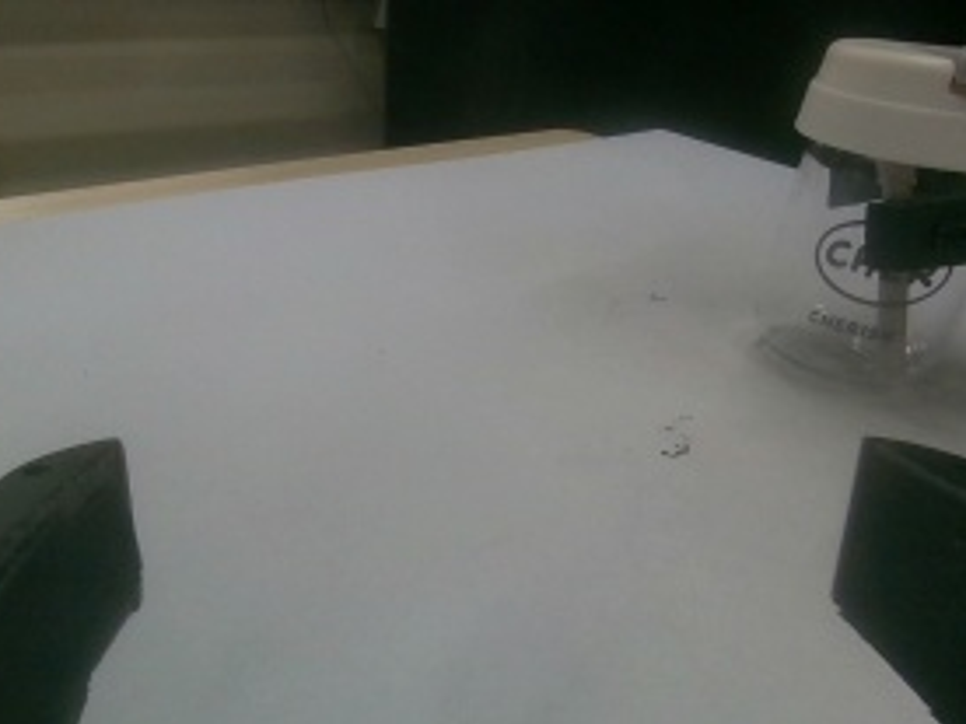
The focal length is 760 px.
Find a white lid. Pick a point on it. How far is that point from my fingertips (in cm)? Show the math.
Where the fingertips would meet: pixel (478, 463), depth ≈ 11.2 cm
White lid: pixel (964, 110), depth ≈ 23.3 cm
Ahead = object depth − fingertip depth = 23.3 − 11.2 = 12.1 cm
Right of the fingertips ≈ 16.2 cm
Down from the fingertips ≈ -10.2 cm
Straight-line distance = √(ahead² + right² + down²) = √(12.1² + 16.2² + (-10.2)²) = 22.6 cm
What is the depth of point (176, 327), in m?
0.30
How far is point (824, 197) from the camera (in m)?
0.28
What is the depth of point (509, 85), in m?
1.21
